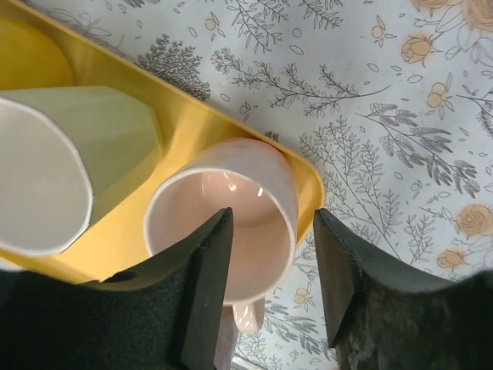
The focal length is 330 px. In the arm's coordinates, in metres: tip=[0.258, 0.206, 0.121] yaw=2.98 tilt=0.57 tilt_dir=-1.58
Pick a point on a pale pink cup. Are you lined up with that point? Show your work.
Pale pink cup: at (242, 174)
Where the gripper would land: (281, 182)
Error right in the picture ≈ -0.020 m
Error up in the picture ≈ 0.009 m
Picture right, in the arm's axes = (cos(yaw), sin(yaw)) = (cos(2.98), sin(2.98)) = (-0.987, 0.161)
Picture up, in the arm's axes = (-sin(yaw), cos(yaw)) = (-0.161, -0.987)
Move = error right · picture right + error up · picture up = -0.020 · (-0.987, 0.161) + 0.009 · (-0.161, -0.987) = (0.018, -0.012) m
Goal = tip + move = (0.258, 0.206) + (0.018, -0.012) = (0.276, 0.194) m
Length of the move = √(0.018² + (-0.012)²) = 0.022 m
Lined up (within 0.02 m)? 0.022 ≥ 0.02, so no
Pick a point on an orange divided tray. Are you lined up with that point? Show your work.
Orange divided tray: at (110, 248)
Where the gripper would land: (281, 182)
Error right in the picture ≈ -0.162 m
Error up in the picture ≈ -0.093 m
Picture right, in the arm's axes = (cos(yaw), sin(yaw)) = (cos(2.98), sin(2.98)) = (-0.987, 0.161)
Picture up, in the arm's axes = (-sin(yaw), cos(yaw)) = (-0.161, -0.987)
Move = error right · picture right + error up · picture up = -0.162 · (-0.987, 0.161) + (-0.093) · (-0.161, -0.987) = (0.175, 0.066) m
Goal = tip + move = (0.258, 0.206) + (0.175, 0.066) = (0.433, 0.272) m
Length of the move = √(0.175² + 0.066²) = 0.187 m
Lined up (within 0.02 m)? 0.187 ≥ 0.02, so no
